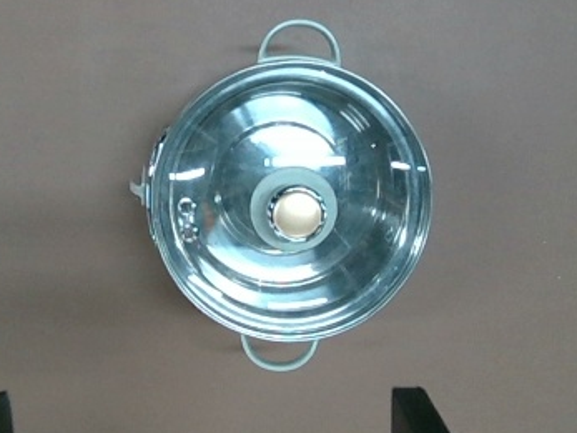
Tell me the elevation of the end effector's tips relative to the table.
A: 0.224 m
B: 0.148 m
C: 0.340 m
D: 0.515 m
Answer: D
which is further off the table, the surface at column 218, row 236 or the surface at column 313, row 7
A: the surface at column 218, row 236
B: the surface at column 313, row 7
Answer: A
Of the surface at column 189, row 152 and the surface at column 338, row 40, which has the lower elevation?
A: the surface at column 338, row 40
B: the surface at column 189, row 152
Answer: A
